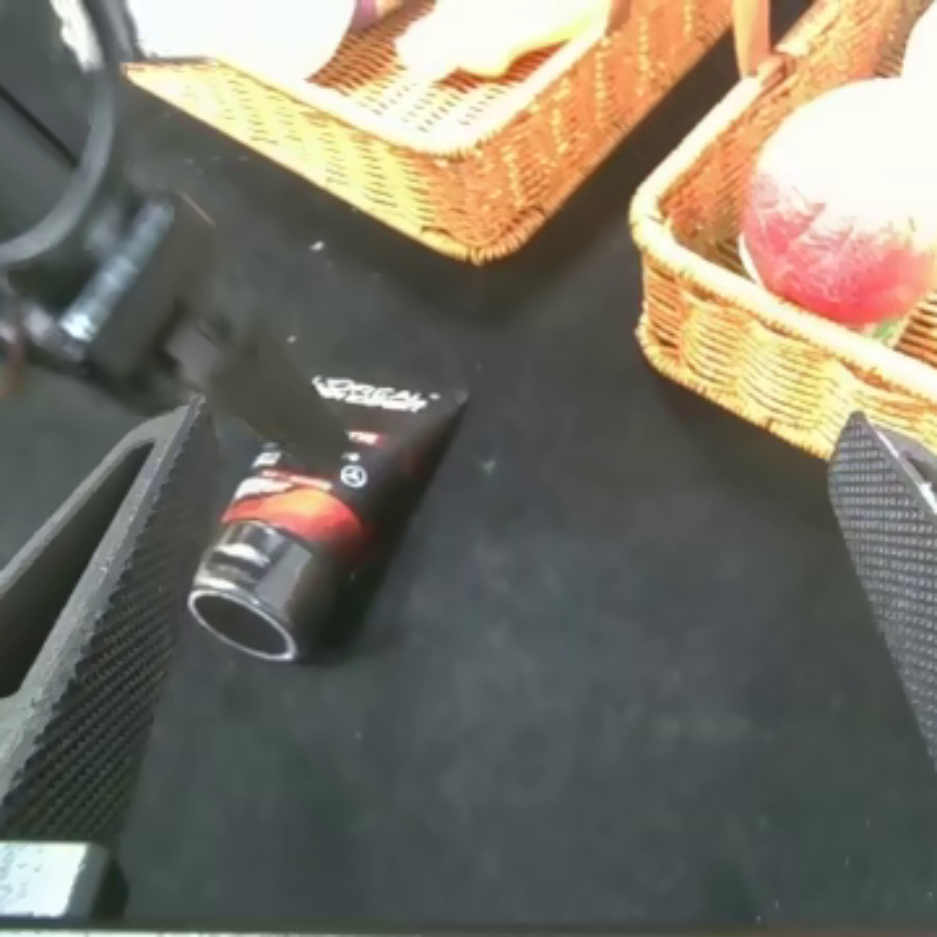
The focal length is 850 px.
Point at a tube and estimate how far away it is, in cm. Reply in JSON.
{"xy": [305, 521], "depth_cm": 29.3}
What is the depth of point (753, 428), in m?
0.32
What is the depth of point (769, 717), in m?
0.27
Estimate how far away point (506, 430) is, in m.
0.34
